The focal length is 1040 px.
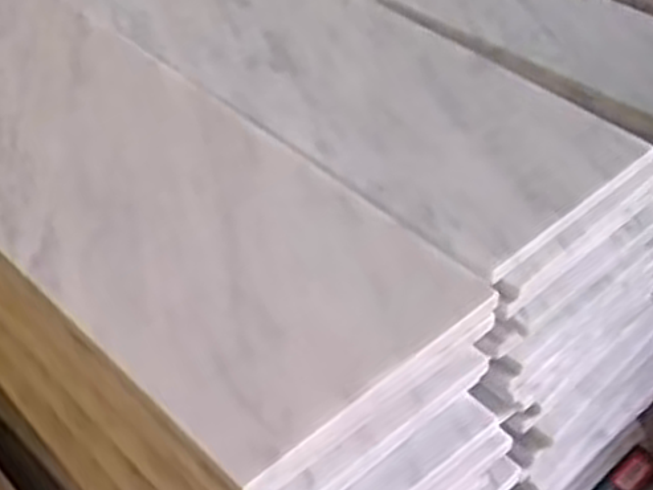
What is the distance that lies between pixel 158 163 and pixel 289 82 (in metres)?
0.15

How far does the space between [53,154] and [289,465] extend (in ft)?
0.75

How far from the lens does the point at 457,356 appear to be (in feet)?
1.58

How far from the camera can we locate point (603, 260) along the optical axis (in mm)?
596

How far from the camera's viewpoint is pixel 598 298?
612 millimetres

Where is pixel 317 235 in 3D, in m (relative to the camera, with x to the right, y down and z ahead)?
(-0.005, -0.005, 0.508)

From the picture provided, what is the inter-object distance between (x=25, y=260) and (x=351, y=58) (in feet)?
0.93

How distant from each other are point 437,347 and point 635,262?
0.22m

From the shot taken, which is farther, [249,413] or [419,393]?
[419,393]

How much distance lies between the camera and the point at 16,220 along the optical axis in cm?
50.6

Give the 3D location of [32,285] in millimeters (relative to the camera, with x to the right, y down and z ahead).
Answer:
(-135, 18, 478)

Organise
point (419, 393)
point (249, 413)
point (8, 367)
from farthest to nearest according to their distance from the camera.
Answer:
point (8, 367), point (419, 393), point (249, 413)

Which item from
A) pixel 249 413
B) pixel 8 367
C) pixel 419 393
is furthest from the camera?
pixel 8 367

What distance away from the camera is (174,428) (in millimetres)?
424

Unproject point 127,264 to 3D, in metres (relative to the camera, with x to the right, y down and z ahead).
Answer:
(-0.092, 0.009, 0.484)

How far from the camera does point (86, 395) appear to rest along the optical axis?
1.556ft

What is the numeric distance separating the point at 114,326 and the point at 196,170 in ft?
0.37

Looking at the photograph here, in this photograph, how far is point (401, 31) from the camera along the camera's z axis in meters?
0.71

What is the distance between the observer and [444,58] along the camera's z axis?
68.1 centimetres

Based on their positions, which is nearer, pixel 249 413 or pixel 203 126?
pixel 249 413

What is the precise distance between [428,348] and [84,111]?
0.806 feet

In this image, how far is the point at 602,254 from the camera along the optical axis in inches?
23.31

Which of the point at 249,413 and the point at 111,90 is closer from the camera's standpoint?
the point at 249,413
